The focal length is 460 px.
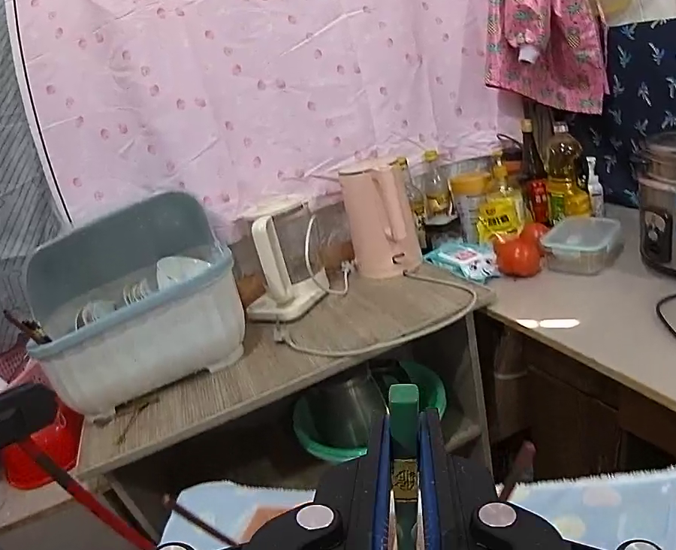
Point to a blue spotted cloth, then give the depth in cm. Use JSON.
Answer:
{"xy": [667, 521], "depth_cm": 32.2}

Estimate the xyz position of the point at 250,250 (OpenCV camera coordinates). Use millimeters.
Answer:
(-198, -56, 1042)

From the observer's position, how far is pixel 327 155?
3.469 ft

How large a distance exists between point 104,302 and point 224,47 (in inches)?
22.86

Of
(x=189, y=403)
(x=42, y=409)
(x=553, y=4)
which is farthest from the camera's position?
(x=553, y=4)

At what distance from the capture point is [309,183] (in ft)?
3.479

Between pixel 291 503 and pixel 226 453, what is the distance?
62.8cm

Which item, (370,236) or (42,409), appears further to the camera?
(370,236)

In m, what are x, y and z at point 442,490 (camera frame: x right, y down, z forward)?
(0.019, 0.041, 0.081)

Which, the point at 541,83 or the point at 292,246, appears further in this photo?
the point at 541,83

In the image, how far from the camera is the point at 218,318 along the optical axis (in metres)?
0.777

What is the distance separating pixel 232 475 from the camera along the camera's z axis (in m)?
1.043

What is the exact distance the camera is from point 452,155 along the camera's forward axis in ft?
3.930

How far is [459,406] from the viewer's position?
102.3 cm

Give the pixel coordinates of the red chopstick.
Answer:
[89, 498]

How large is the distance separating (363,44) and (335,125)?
8.37 inches

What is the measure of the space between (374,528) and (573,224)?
1011 millimetres

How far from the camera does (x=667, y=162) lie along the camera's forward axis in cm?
66.9

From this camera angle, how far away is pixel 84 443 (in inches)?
27.35
